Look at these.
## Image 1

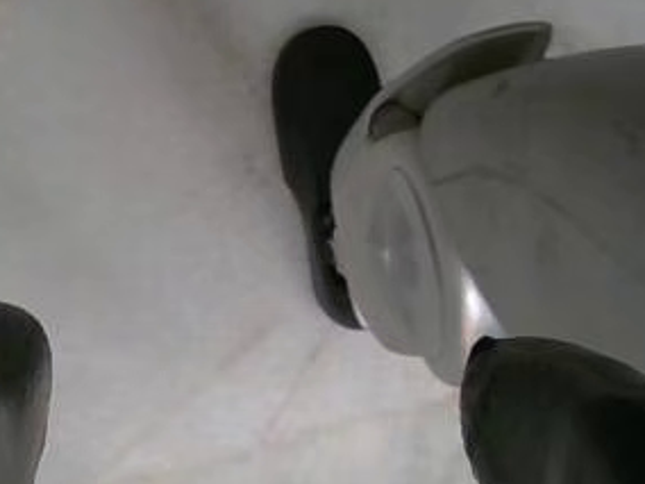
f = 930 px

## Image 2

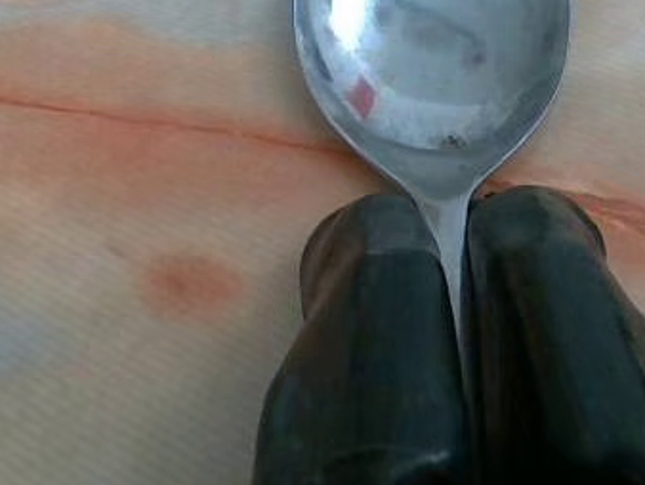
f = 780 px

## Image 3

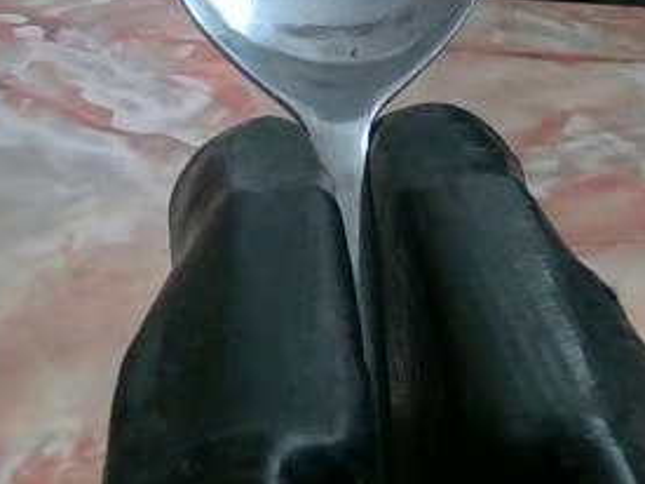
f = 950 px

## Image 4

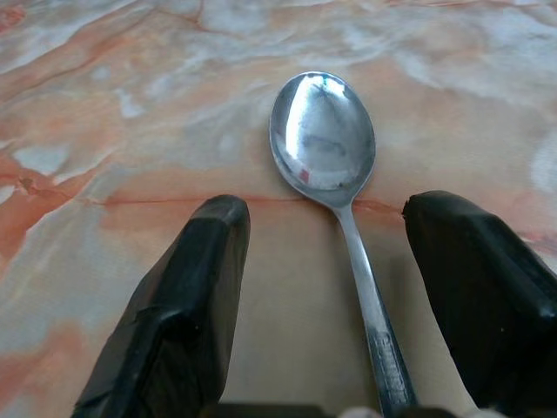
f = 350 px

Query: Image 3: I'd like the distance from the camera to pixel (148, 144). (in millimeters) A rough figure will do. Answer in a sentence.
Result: It's roughly 492 millimetres from the lens.
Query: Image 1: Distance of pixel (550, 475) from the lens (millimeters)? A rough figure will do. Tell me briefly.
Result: 87 millimetres, roughly.
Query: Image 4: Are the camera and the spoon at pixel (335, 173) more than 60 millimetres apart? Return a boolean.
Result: True
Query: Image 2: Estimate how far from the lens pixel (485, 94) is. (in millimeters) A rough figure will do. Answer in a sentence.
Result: The camera is 118 millimetres from pixel (485, 94).
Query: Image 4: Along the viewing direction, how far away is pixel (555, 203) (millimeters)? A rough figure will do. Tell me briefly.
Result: About 117 millimetres.
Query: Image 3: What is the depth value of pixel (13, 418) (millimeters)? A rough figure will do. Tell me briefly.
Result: About 301 millimetres.
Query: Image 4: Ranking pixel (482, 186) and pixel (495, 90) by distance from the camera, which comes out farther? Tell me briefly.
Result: Looks like pixel (495, 90).
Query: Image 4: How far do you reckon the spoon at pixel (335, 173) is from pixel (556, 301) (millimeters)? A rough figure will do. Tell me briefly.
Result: Roughly 81 millimetres.
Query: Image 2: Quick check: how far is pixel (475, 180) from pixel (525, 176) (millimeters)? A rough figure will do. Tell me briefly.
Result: About 7 millimetres.
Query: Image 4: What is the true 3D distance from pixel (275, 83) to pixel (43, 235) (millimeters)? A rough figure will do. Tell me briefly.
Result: roughly 123 millimetres
